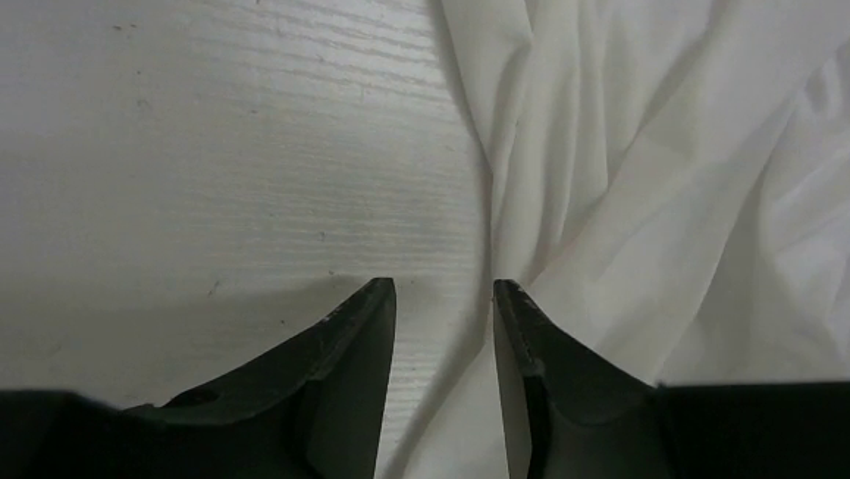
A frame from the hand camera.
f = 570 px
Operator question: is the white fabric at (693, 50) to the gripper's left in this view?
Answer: no
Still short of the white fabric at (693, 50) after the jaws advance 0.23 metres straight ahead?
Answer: no
